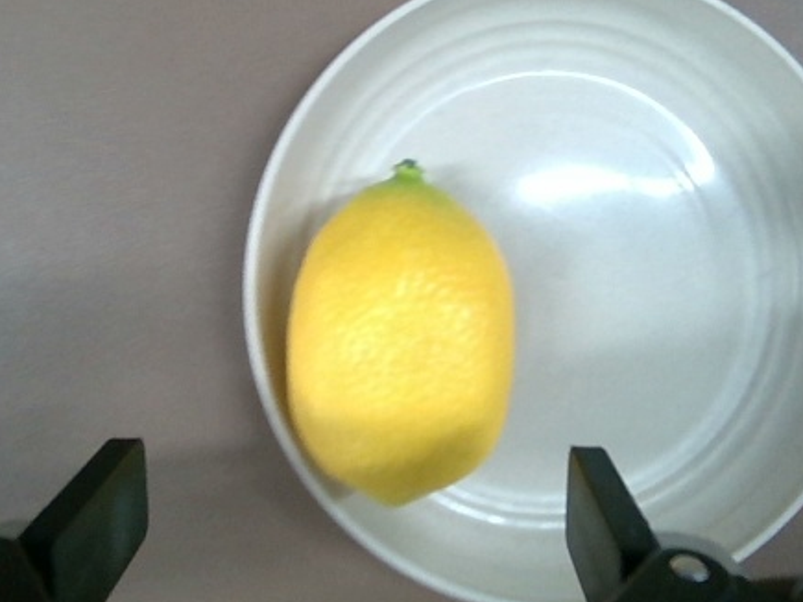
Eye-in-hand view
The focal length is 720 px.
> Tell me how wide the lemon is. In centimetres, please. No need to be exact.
6 cm
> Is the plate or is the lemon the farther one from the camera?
the plate
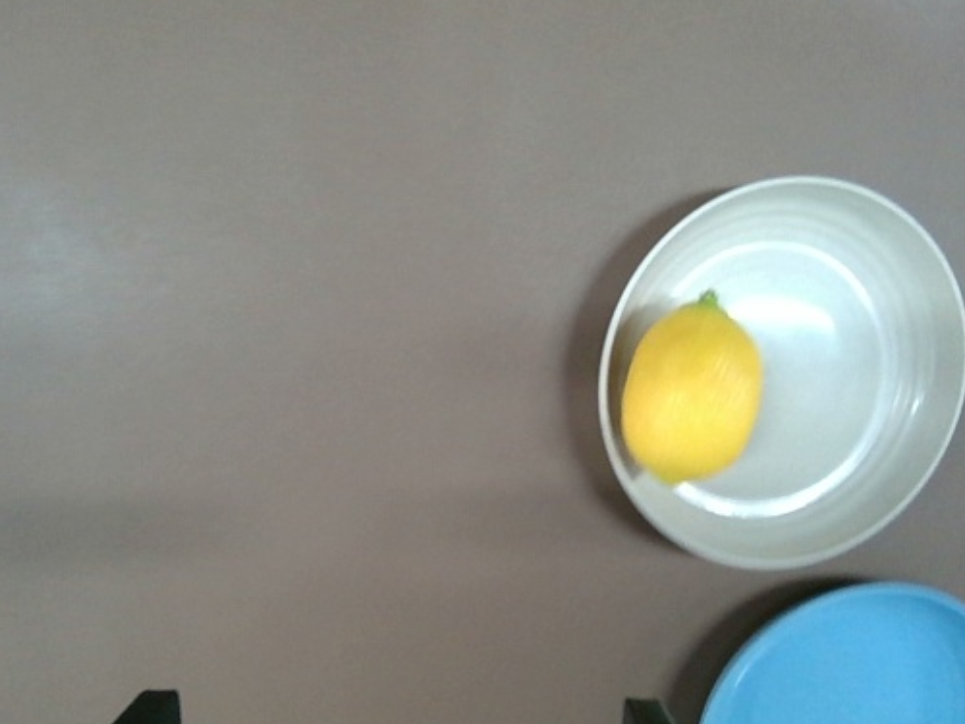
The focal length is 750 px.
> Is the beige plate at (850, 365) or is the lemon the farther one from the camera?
the beige plate
